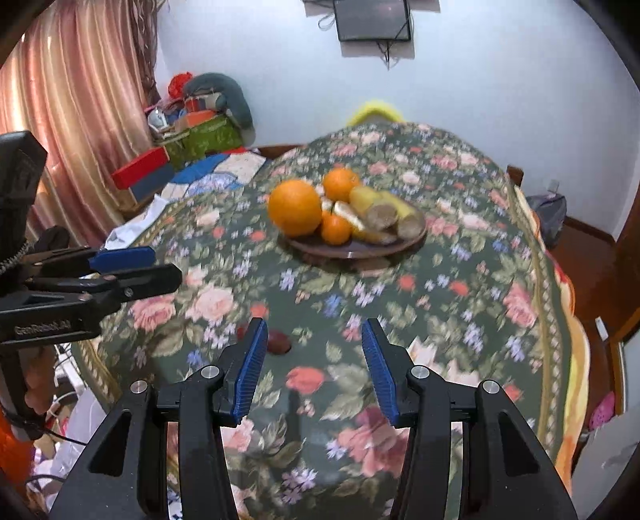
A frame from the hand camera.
The camera depth at the surface at x=244, y=457 is 130 mm.
Of the surface at x=163, y=153 and the surface at x=217, y=101, the one nearer the lens is the surface at x=163, y=153.
The surface at x=451, y=158 is farther from the camera than the surface at x=257, y=297 by 224 mm.
Comparing how far the surface at x=189, y=173 and the surface at x=231, y=421 are from the camera, the farther is the surface at x=189, y=173.
